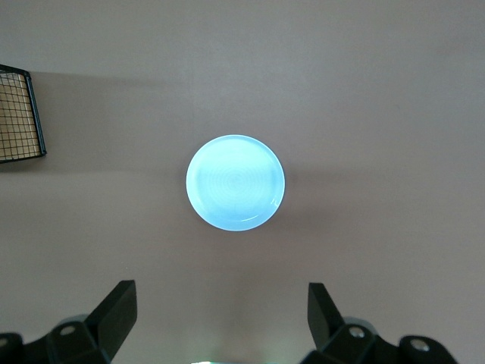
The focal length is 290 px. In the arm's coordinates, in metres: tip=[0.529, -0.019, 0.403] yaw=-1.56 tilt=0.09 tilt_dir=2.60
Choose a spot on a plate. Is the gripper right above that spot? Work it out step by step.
Plate: pixel (235, 182)
Spot straight below the gripper: (246, 173)
Error right in the picture ≈ -0.021 m
Error up in the picture ≈ -0.017 m
Picture right, in the arm's axes = (cos(yaw), sin(yaw)) = (cos(-1.56), sin(-1.56)) = (0.011, -1.000)
Picture up, in the arm's axes = (-sin(yaw), cos(yaw)) = (1.000, 0.011)
Move = error right × picture right + error up × picture up = -0.021 × (0.011, -1.000) + (-0.017) × (1.000, 0.011) = (-0.017, 0.021) m
Target = tip + move = (0.529, -0.019) + (-0.017, 0.021) = (0.512, 0.002) m
Distance to move = √((-0.017)² + 0.021²) = 0.027 m
Lined up (within 0.02 m)? 0.027 ≥ 0.02, so no
